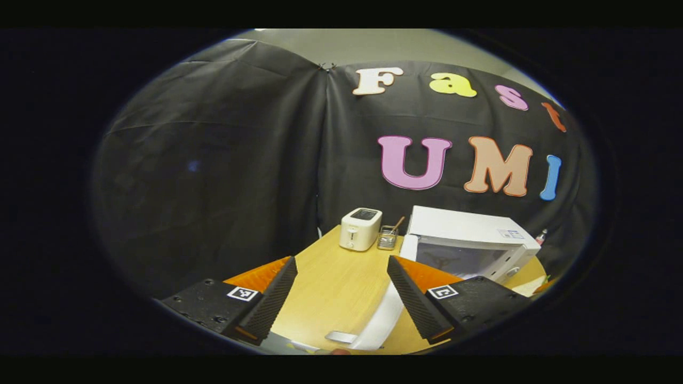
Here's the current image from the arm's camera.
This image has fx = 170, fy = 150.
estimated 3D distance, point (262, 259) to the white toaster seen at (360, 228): 464 mm
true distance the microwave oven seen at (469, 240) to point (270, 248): 747 mm
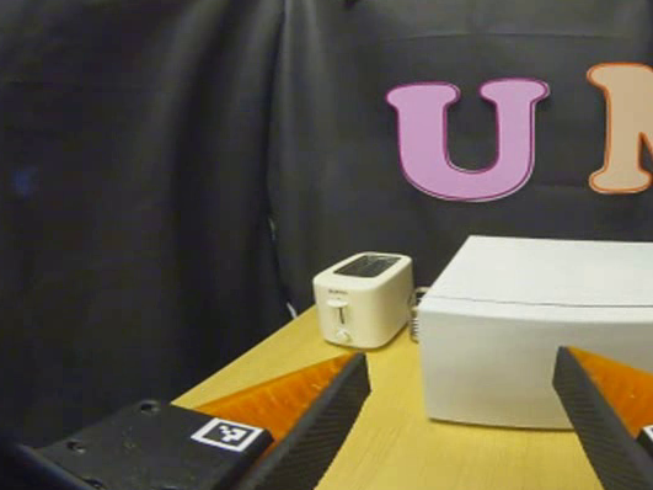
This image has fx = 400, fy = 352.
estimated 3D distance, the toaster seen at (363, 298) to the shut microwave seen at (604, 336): 368 mm
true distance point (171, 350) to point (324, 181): 530 mm
